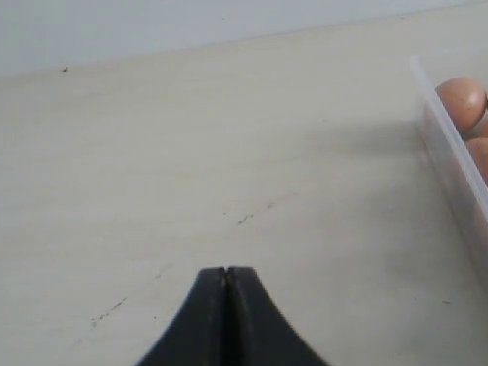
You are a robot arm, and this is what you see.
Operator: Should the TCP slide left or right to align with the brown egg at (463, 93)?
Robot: Hmm, right.
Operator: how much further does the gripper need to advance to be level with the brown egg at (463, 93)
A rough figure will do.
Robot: Still 27 centimeters.
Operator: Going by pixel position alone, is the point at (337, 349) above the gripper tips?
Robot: No.
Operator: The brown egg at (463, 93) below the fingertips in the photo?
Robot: No.
